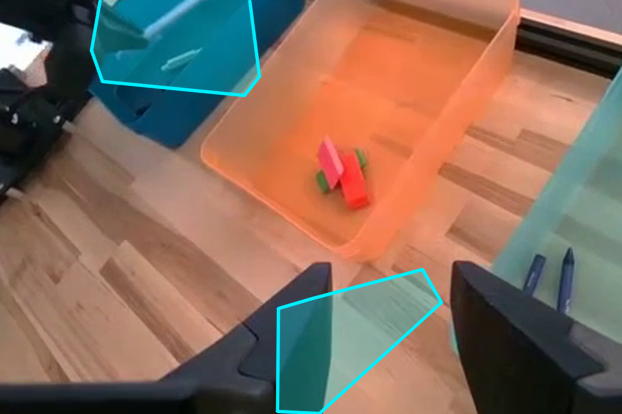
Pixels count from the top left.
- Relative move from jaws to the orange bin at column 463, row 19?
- 9.4 cm right, 5.4 cm up and 38.7 cm forward in the hand's frame.
